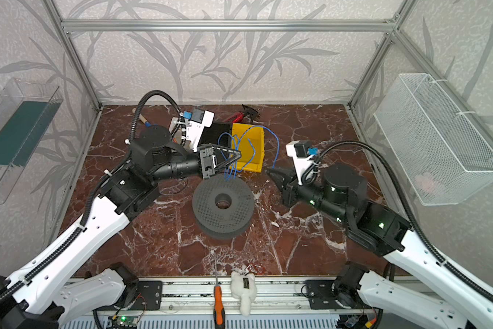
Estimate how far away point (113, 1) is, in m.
0.915
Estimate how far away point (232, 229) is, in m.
0.810
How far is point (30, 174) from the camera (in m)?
0.841
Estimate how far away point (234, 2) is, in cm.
92.8
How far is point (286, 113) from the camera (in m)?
1.208
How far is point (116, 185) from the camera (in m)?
0.491
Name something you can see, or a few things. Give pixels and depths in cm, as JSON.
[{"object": "pink object in basket", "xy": [423, 181], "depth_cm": 74.9}, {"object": "aluminium frame profile", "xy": [68, 26], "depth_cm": 95.7}, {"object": "green circuit board", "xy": [122, 322], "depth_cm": 72.1}, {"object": "white plastic part", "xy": [243, 286], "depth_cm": 73.5}, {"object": "orange handled screwdriver", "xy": [219, 313], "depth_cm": 69.7}, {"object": "white wire mesh basket", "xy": [447, 155], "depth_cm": 63.3}]
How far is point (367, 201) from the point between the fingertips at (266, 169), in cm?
22.7
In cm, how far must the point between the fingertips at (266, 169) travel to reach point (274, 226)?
30.9
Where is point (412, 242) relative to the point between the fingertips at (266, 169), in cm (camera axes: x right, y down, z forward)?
21.2, 9.4, -21.0
